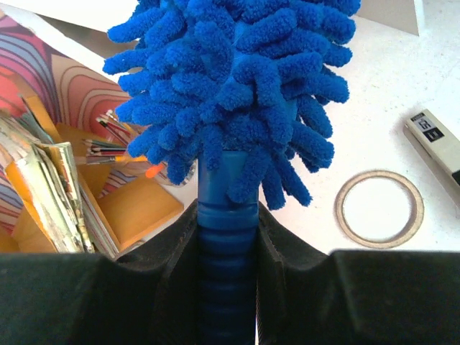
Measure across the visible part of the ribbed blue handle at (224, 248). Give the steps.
True size ≈ 2.0 cm
Edges: (200, 248), (254, 248)
Size in pixels = 254 − 200 = 54 px
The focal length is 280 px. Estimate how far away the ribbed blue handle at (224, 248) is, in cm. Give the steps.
Distance from the camera = focal length × true size / size in pixels = 280 × 2.0 / 54 = 10.4 cm
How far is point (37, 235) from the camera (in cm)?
48.4
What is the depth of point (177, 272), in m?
0.067
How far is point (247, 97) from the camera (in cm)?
8.9
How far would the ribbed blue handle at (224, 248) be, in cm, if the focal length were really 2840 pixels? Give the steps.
Distance from the camera = focal length × true size / size in pixels = 2840 × 2.0 / 54 = 105.2 cm
